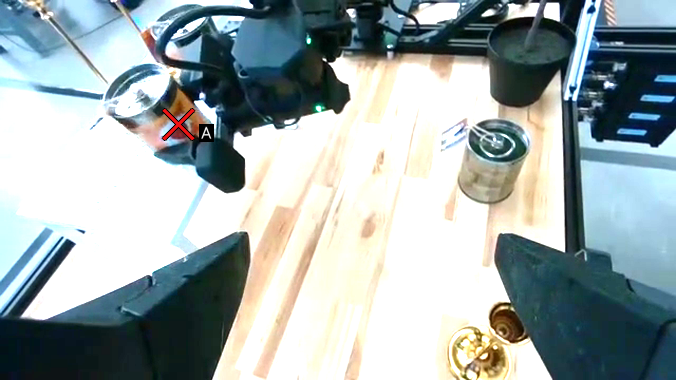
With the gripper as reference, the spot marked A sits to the left.
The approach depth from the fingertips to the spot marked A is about 27.1 centimeters.
